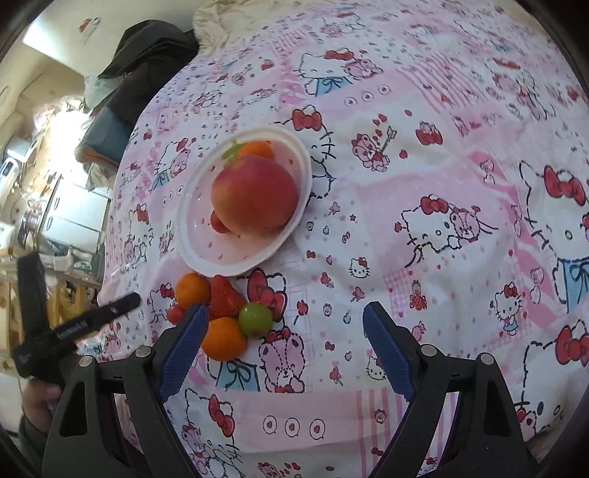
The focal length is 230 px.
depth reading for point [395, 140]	18.5cm
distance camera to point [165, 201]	34.0cm
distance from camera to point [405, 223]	16.0cm
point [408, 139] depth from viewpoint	17.8cm
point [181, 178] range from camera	32.9cm
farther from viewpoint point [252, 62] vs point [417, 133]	Point [252, 62]
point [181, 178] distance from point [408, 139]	32.3cm
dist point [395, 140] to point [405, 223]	8.9cm
